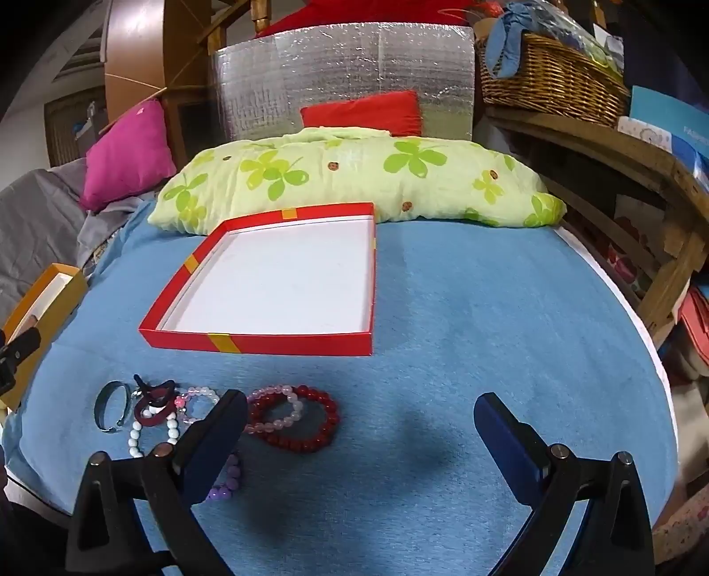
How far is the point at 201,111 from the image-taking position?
0.745 meters

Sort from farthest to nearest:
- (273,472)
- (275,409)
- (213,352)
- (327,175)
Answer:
(327,175) > (213,352) > (275,409) > (273,472)

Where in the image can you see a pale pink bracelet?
(275, 409)

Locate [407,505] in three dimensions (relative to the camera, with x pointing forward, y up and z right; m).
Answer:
(0.143, -0.126, 0.032)

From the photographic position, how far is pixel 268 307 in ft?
0.928

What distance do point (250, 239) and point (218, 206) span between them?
0.113 m

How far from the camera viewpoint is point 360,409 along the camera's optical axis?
0.646 feet

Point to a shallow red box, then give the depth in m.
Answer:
(265, 342), 0.227 m

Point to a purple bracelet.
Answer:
[229, 484]

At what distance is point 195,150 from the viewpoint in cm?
80.0

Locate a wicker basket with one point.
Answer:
(550, 75)

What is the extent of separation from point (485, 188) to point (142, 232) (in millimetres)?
764

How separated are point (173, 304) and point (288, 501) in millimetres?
287

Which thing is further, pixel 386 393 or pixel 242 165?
pixel 242 165

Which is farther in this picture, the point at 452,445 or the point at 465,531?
the point at 452,445

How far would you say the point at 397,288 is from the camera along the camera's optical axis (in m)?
0.300

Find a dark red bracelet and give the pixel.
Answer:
(306, 420)

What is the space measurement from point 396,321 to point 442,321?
4.5 cm

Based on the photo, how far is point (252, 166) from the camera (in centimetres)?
43.1

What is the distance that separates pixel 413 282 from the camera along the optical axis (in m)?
0.307

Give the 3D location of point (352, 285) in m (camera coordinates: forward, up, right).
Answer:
(0.299, 0.029, -0.007)

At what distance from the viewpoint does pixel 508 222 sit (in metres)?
0.406
